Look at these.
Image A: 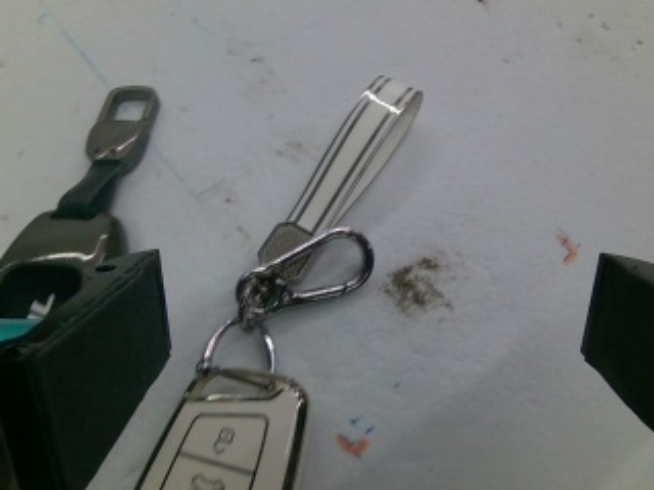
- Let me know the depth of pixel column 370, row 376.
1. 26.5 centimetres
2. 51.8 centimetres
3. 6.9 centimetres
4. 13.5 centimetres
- 4. 13.5 centimetres
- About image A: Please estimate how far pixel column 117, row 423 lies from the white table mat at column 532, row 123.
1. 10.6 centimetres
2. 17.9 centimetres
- 2. 17.9 centimetres
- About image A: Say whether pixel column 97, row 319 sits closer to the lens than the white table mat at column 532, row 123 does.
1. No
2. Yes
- 2. Yes
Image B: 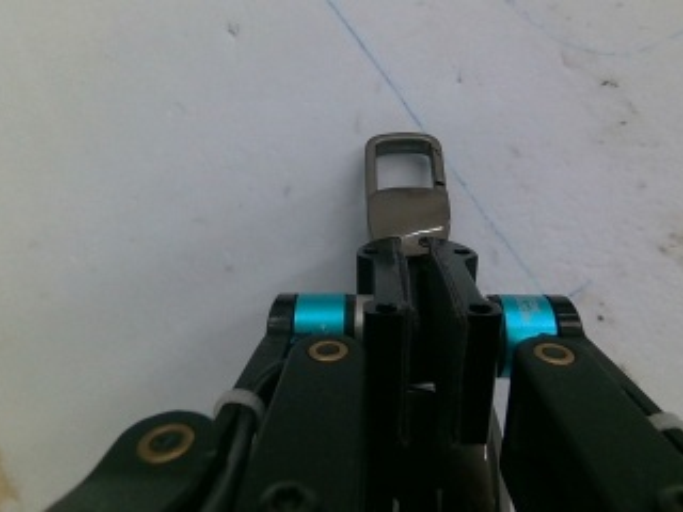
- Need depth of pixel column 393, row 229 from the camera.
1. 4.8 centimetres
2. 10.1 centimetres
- 2. 10.1 centimetres
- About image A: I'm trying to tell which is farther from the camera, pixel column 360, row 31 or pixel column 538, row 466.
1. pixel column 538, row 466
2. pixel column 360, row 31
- 2. pixel column 360, row 31
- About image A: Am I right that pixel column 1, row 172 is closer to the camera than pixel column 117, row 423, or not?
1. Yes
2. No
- 2. No
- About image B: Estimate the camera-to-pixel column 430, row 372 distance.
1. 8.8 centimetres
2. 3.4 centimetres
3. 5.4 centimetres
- 1. 8.8 centimetres
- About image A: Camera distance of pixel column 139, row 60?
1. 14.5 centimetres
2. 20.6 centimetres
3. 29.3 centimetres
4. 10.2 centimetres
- 2. 20.6 centimetres
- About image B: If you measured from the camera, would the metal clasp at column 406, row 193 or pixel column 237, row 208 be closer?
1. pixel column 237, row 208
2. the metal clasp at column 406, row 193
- 2. the metal clasp at column 406, row 193
